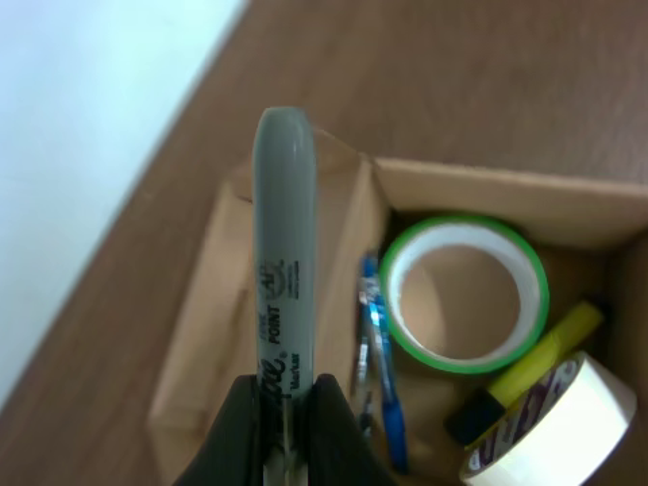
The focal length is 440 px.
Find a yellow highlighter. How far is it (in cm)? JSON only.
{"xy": [485, 407], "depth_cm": 24.9}
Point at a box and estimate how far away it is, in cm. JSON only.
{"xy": [610, 231], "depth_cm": 23.0}
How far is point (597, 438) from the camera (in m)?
0.179
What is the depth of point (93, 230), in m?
0.401
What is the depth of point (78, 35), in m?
0.310
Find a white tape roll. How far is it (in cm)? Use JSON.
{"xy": [554, 439], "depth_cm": 18.3}
